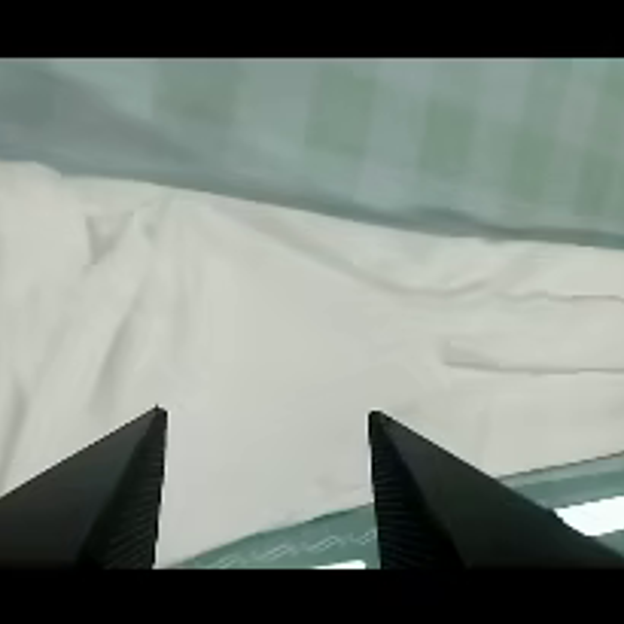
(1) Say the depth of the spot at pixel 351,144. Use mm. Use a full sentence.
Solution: Measured from the camera, the spot at pixel 351,144 is 361 mm away.
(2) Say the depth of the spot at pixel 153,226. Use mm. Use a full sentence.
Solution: Measured from the camera, the spot at pixel 153,226 is 305 mm away.
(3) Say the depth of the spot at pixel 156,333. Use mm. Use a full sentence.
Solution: Measured from the camera, the spot at pixel 156,333 is 317 mm away.
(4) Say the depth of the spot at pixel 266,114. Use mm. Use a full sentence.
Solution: Measured from the camera, the spot at pixel 266,114 is 326 mm away.
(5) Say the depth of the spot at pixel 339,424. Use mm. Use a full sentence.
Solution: Measured from the camera, the spot at pixel 339,424 is 397 mm away.
